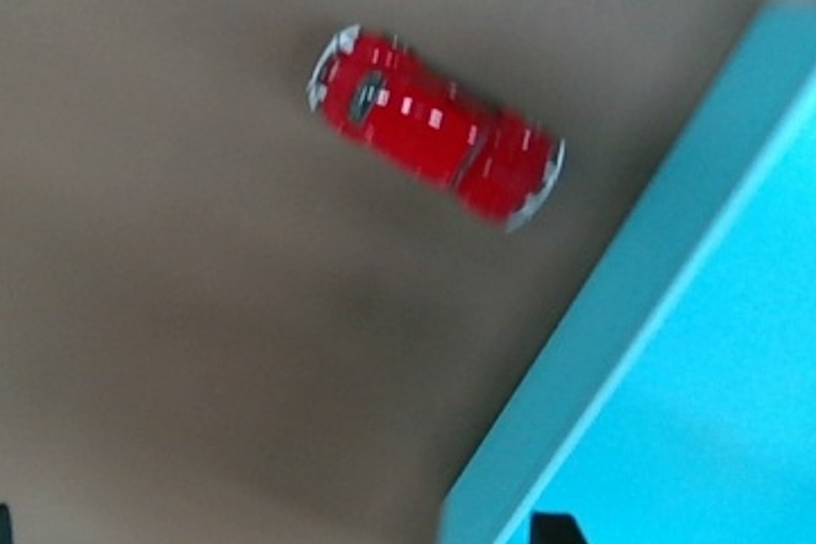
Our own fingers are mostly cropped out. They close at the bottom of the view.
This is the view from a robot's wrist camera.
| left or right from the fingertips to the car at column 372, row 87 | right |
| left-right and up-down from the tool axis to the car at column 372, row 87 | right 2.8 centimetres / up 8.9 centimetres |
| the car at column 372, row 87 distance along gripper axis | 22.2 centimetres |
